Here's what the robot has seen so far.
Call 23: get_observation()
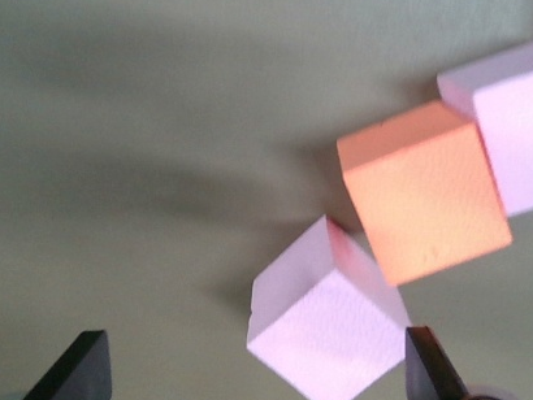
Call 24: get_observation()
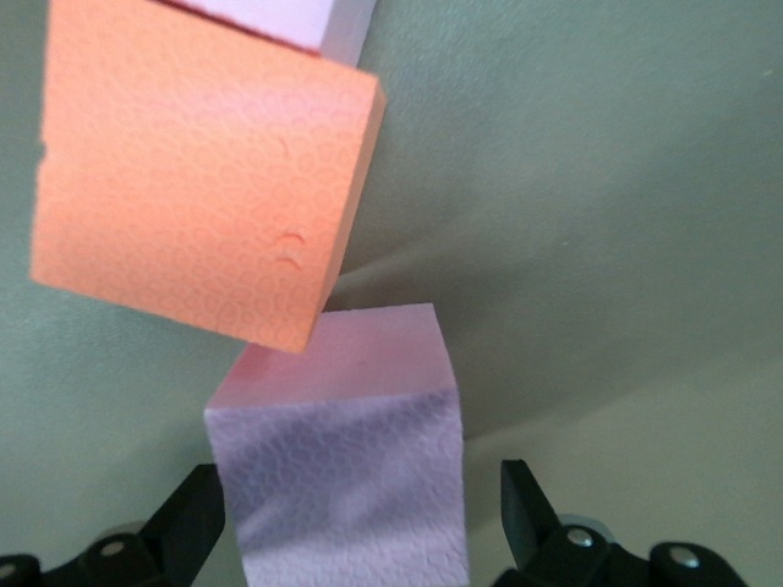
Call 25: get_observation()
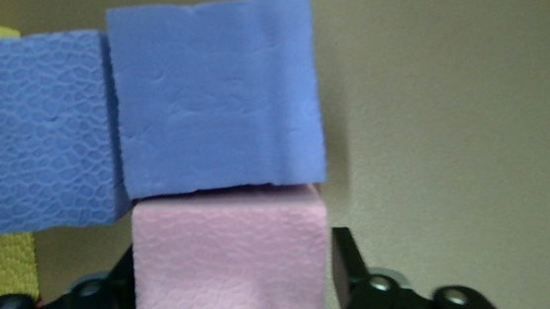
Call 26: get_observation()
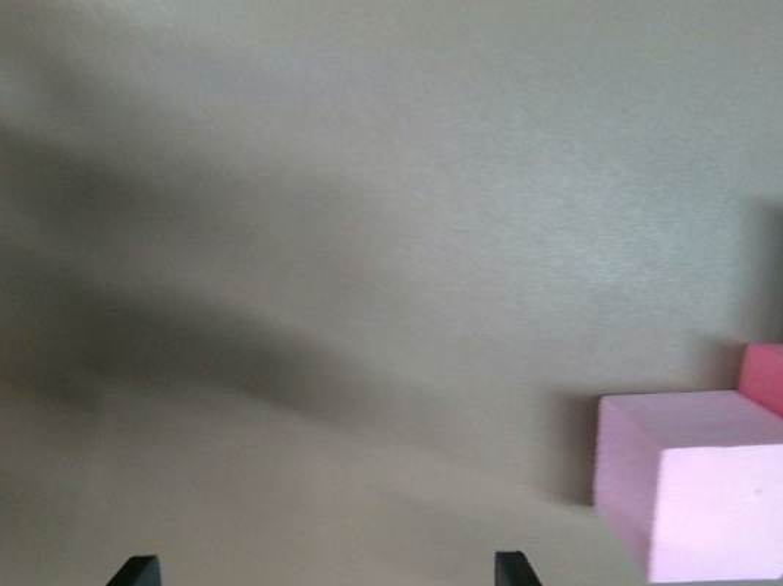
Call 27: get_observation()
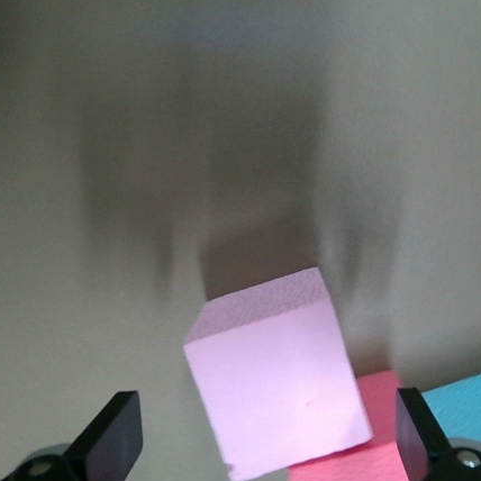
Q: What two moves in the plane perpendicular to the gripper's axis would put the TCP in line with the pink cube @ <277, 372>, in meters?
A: 0.003 metres right / 0.007 metres up.
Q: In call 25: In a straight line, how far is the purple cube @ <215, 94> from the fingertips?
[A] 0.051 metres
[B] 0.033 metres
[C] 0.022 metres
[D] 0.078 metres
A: D
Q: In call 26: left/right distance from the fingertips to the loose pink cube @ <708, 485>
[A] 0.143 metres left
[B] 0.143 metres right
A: B
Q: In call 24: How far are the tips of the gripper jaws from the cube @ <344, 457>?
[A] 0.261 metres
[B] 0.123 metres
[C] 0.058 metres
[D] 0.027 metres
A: C
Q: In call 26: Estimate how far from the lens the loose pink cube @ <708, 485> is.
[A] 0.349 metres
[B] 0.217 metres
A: B
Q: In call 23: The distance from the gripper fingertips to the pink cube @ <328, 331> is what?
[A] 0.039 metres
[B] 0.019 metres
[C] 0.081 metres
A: C
